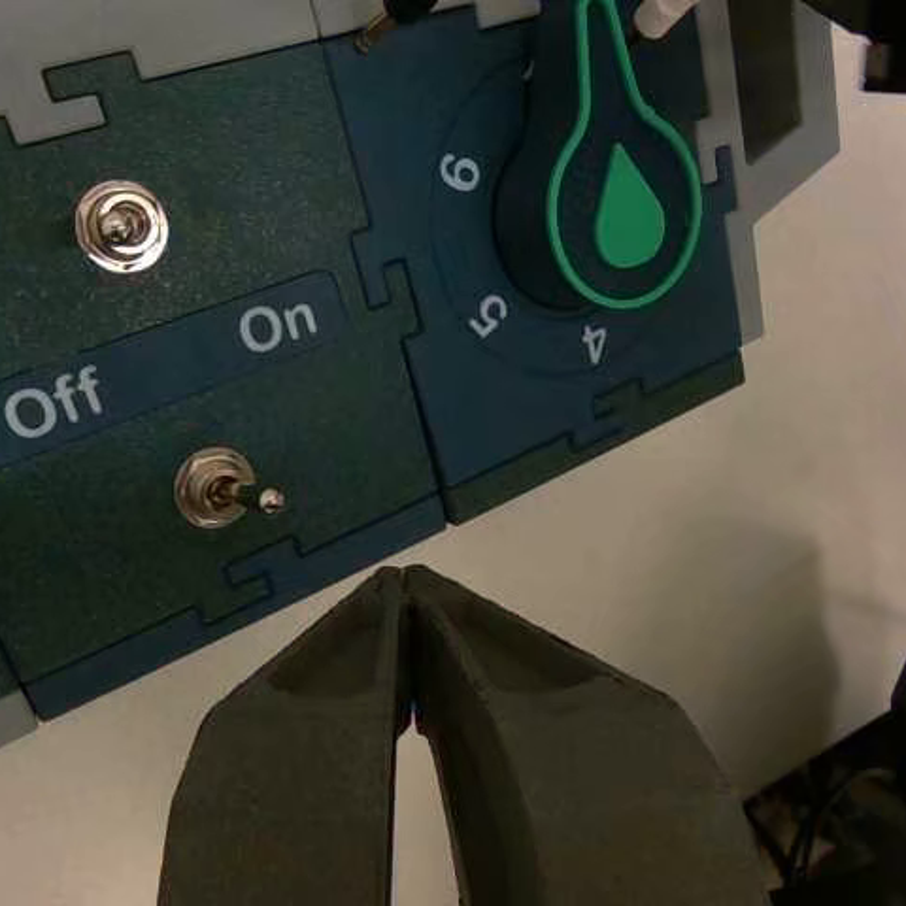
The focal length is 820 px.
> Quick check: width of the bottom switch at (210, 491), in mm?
17
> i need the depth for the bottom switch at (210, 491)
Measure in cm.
16.6
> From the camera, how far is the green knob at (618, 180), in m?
0.170
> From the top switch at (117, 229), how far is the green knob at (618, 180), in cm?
10.2
